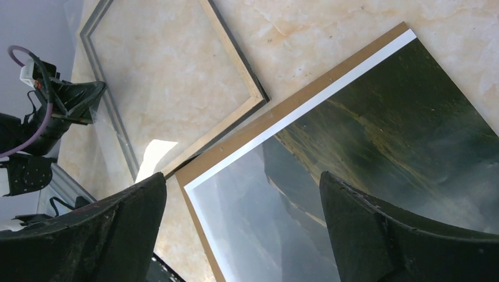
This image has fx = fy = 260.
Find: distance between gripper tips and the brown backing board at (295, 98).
about 22.2 cm

